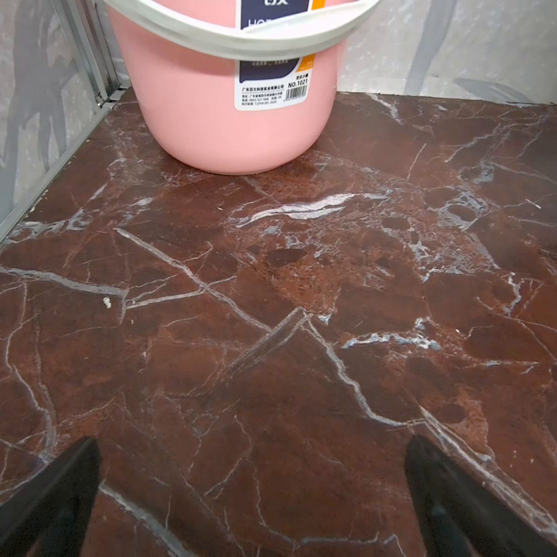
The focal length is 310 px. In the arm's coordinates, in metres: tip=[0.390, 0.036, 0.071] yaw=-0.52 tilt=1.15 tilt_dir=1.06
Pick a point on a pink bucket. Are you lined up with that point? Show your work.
Pink bucket: at (231, 122)
Going straight down, the gripper lands at: (253, 485)
Offset right in the picture ~ -0.013 m
Offset up in the picture ~ 0.191 m
Picture right, in the arm's axes = (cos(yaw), sin(yaw)) = (cos(-0.52), sin(-0.52)) = (0.868, -0.497)
Picture up, in the arm's axes = (-sin(yaw), cos(yaw)) = (0.497, 0.868)
Move = offset right * picture right + offset up * picture up = -0.013 * (0.868, -0.497) + 0.191 * (0.497, 0.868) = (0.084, 0.172) m
Goal = tip + move = (0.390, 0.036) + (0.084, 0.172) = (0.474, 0.208) m
Length of the move = sqrt(0.084**2 + 0.172**2) = 0.191 m
Lined up (within 0.02 m)? 0.191 >= 0.02, so no
